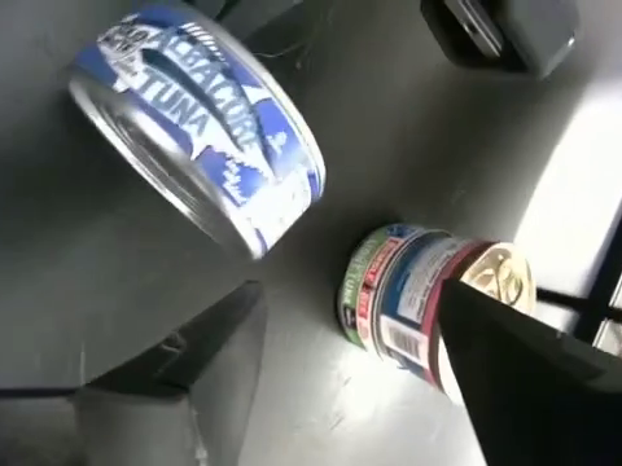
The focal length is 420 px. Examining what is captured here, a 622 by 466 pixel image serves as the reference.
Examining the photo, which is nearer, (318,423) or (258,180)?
(258,180)

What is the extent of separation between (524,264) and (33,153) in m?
0.23

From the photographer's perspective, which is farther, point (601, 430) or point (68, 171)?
point (68, 171)

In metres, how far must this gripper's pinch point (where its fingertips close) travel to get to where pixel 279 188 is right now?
0.04

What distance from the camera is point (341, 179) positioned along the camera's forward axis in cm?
23.5

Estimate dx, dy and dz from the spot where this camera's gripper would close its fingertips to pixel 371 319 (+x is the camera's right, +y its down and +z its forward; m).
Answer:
(0.018, 0.028, 0.114)

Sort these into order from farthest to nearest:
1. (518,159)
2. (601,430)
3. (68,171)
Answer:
1. (518,159)
2. (68,171)
3. (601,430)

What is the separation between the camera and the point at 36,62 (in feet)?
0.49

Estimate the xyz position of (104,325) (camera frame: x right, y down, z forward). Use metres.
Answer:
(-0.086, 0.038, 0.176)

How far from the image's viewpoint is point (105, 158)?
16.7cm

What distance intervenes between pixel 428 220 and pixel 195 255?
0.16 meters

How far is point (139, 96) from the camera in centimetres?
10.0

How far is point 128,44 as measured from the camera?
0.10m

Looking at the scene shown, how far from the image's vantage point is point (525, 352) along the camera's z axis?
69mm

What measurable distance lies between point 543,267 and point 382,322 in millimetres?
251

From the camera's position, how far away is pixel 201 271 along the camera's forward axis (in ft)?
0.65

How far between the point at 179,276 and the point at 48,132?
0.250 ft

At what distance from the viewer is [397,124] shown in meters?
0.25

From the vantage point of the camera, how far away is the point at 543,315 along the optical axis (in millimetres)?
406

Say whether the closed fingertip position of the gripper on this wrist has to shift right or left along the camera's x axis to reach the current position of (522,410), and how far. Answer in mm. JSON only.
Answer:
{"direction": "right", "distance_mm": 23}

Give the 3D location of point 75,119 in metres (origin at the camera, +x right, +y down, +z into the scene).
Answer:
(-0.088, -0.042, 0.158)

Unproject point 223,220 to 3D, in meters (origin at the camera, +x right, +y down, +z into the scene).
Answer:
(-0.023, -0.003, 0.114)

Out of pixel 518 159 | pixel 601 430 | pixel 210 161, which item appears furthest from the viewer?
pixel 518 159

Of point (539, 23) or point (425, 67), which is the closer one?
point (539, 23)

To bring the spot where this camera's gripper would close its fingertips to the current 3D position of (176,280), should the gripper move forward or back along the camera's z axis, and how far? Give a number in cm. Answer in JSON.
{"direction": "forward", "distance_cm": 8.2}

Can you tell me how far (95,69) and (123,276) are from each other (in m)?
0.10

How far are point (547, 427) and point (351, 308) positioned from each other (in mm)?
171
